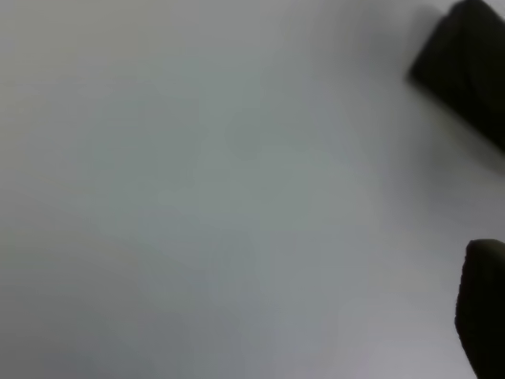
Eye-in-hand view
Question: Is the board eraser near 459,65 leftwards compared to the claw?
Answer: no

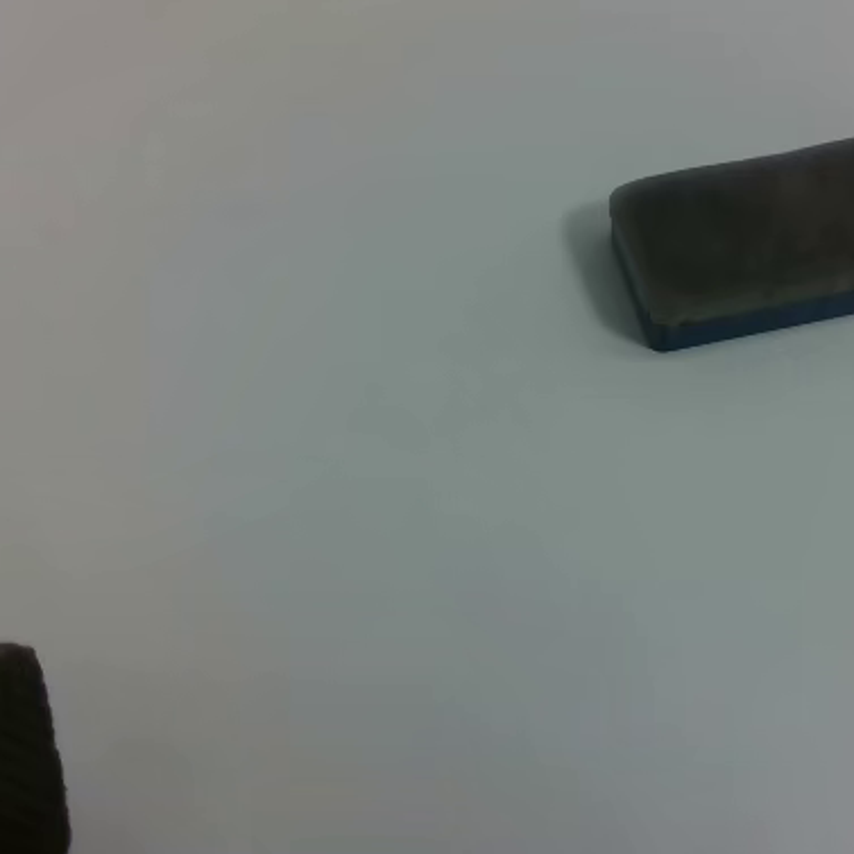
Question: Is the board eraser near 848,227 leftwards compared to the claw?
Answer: no

